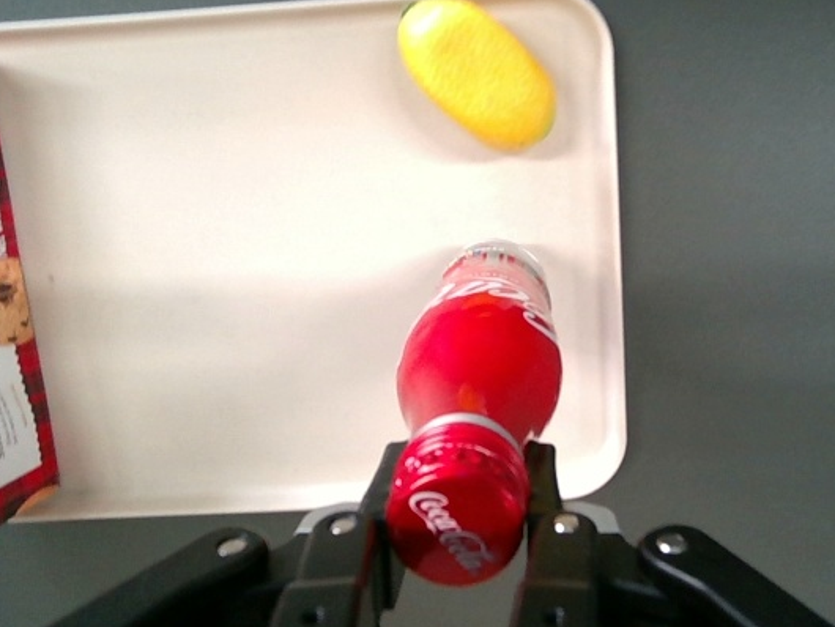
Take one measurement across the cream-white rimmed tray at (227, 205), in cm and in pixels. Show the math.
Actual size ≈ 31.7 cm
Opposite edges: (24, 264), (619, 237)
Size in the image = √((619 - 24)² + (264 - 237)²) = 596 px
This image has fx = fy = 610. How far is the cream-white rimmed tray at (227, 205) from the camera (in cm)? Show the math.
Distance = focal length × actual size / size in the image = 610 × 31.7 / 596 = 32.4 cm
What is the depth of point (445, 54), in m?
0.261
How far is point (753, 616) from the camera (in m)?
0.083
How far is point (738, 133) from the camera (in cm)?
30.9
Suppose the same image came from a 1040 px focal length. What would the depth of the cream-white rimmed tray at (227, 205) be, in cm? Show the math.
Distance = focal length × actual size / size in the image = 1040 × 31.7 / 596 = 55.3 cm
